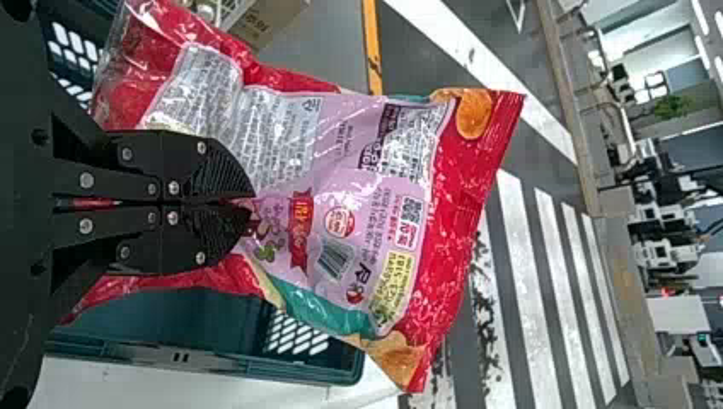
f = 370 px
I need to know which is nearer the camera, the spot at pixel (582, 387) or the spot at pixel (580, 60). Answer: the spot at pixel (582, 387)
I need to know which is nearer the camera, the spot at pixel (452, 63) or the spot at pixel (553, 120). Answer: the spot at pixel (452, 63)
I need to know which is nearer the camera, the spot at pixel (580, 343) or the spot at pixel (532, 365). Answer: the spot at pixel (532, 365)
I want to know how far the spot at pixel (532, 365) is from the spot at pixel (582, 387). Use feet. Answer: 3.9 feet
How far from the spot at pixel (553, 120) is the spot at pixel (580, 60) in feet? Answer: 8.4 feet
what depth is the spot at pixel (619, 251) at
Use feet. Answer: 20.0 feet
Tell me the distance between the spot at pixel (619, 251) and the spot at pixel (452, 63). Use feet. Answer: 16.8 feet
